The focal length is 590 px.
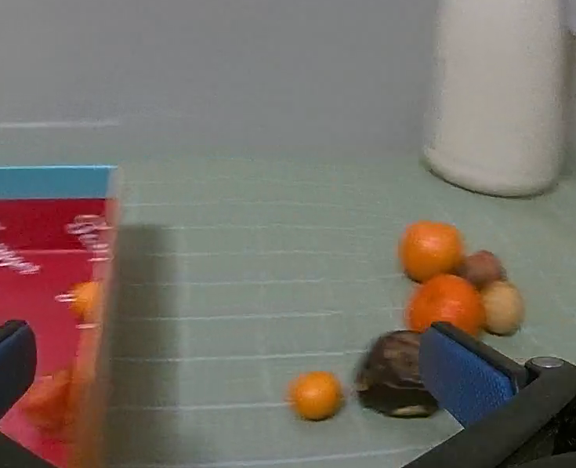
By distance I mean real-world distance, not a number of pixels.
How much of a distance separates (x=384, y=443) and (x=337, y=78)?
1.240 feet

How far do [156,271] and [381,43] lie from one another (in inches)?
12.44

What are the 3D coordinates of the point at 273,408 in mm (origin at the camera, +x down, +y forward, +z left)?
(77, 247, 6)

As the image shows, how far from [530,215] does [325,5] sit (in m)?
0.26

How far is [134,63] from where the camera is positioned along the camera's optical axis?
49.6cm

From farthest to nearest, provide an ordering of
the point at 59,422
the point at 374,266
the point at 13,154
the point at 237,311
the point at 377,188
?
the point at 13,154 → the point at 377,188 → the point at 374,266 → the point at 237,311 → the point at 59,422

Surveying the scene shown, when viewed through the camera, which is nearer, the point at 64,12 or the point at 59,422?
the point at 59,422

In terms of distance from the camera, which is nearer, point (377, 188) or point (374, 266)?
point (374, 266)

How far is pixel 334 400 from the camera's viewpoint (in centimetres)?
23.7

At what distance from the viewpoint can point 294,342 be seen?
0.953 ft

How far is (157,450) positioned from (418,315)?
136mm

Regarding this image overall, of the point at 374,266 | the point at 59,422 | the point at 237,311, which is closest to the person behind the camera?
the point at 59,422

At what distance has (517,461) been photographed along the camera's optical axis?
0.07 m

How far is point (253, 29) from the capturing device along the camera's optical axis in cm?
49.8

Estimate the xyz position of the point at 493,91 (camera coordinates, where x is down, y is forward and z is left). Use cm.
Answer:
(-10.7, 42.0, -16.0)

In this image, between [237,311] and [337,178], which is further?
[337,178]

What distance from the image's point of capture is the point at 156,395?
0.810 ft

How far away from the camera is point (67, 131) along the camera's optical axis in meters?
0.51

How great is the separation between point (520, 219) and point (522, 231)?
0.02m

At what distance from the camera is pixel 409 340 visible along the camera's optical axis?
0.25m

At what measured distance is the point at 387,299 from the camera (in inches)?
12.90

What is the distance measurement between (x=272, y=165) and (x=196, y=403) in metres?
0.29

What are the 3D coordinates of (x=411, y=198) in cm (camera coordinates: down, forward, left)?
(-2.7, 45.0, -9.8)
